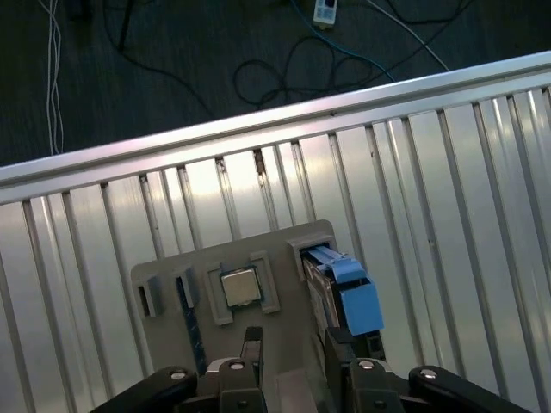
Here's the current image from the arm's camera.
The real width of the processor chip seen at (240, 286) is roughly 0.035 metres.
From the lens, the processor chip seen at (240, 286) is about 0.327 metres away.
